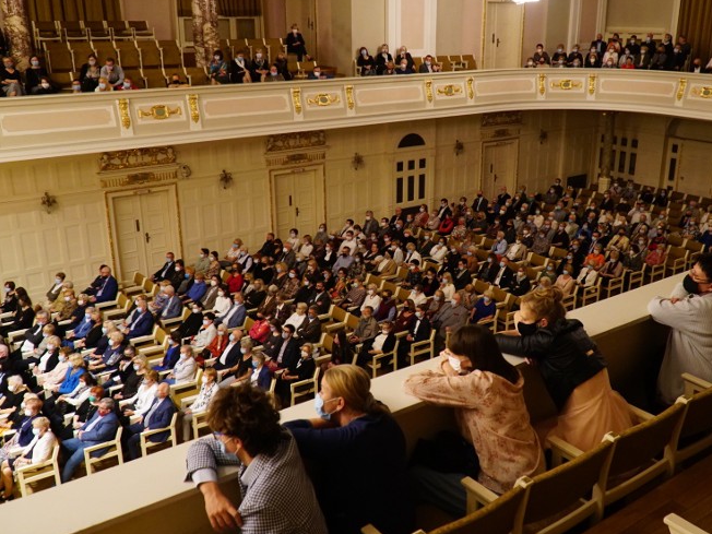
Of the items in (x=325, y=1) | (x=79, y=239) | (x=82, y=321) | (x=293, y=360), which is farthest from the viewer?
(x=325, y=1)

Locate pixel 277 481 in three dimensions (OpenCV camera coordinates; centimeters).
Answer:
(-24, 67, 233)

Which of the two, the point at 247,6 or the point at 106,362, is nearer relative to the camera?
the point at 106,362

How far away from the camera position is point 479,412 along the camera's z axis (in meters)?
2.99

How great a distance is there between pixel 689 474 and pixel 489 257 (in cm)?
956

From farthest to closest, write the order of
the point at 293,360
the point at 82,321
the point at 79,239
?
1. the point at 79,239
2. the point at 82,321
3. the point at 293,360

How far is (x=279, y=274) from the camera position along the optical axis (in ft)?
40.6

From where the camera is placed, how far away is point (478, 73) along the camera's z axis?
52.1ft

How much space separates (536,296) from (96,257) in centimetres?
1165

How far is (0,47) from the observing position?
12.4m

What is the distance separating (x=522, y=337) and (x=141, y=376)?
6.50m

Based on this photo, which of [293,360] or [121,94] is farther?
[121,94]

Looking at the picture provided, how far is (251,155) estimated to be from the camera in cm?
1478

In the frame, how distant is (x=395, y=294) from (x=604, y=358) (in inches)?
314

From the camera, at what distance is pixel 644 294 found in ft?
13.7

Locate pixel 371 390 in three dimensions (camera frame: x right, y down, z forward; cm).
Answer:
(7, 51, 306)

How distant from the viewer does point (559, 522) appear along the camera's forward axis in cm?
301

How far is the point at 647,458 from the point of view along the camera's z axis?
127 inches

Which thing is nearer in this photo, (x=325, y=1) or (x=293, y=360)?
(x=293, y=360)

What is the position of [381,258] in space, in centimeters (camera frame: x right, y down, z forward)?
(46, -16, 1295)

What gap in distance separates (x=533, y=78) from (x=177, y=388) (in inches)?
457

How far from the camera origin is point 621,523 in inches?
123

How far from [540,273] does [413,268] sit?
6.89 ft
